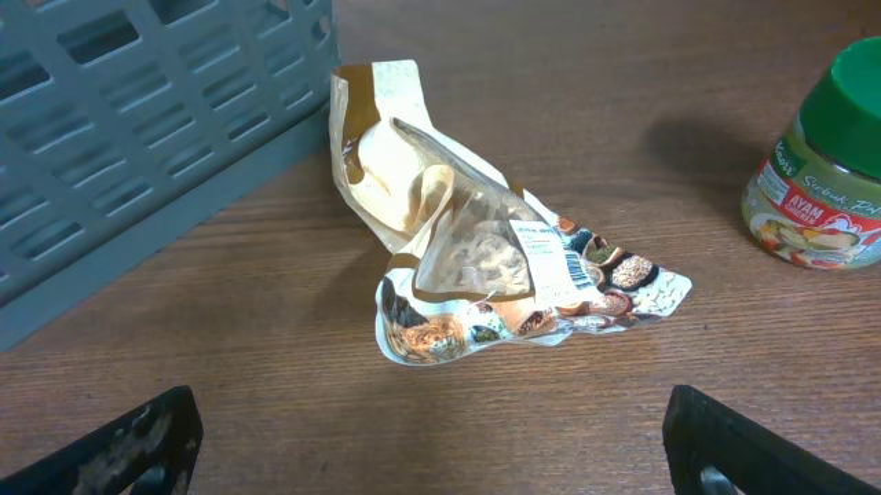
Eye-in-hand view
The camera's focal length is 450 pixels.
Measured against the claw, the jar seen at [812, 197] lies right.
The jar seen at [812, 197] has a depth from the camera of 19.2 centimetres.
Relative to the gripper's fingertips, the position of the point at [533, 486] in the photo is lower.
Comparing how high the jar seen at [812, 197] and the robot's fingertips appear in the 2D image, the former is higher.
